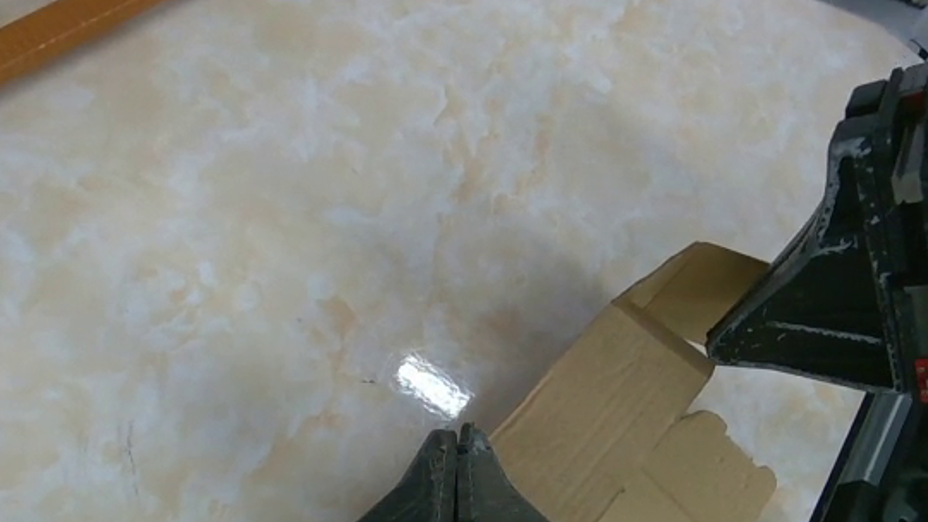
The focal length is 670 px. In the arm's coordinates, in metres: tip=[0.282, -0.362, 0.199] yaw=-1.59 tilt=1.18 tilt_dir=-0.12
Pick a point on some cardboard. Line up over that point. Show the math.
Cardboard: pixel (609, 402)
Going straight down, the gripper lands at: (369, 508)
Gap right in the picture ≈ 0.078 m
Gap up in the picture ≈ 0.034 m
Picture right, in the arm's axes = (cos(yaw), sin(yaw)) = (cos(-1.59), sin(-1.59)) = (-0.019, -1.000)
Picture up, in the arm's axes = (-sin(yaw), cos(yaw)) = (1.000, -0.019)
Move = gap right × picture right + gap up × picture up = 0.078 × (-0.019, -1.000) + 0.034 × (1.000, -0.019) = (0.033, -0.079) m
Target = tip + move = (0.282, -0.362) + (0.033, -0.079) = (0.315, -0.441) m
Distance to move = √(0.033² + (-0.079)²) = 0.086 m
Lined up already (within 0.02 m)? 0.086 ≥ 0.02, so no
